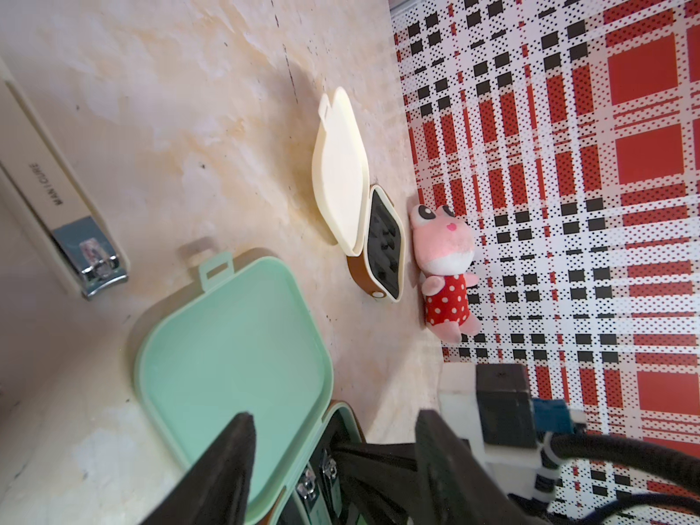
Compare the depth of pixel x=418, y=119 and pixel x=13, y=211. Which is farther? pixel x=418, y=119
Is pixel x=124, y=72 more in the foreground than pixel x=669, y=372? Yes
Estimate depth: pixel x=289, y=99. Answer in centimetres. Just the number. 22.8
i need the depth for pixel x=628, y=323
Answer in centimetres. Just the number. 51.7
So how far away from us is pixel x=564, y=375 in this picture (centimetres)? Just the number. 57.2
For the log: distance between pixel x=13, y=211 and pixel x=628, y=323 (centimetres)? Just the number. 71.9
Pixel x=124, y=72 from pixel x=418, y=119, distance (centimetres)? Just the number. 55.7
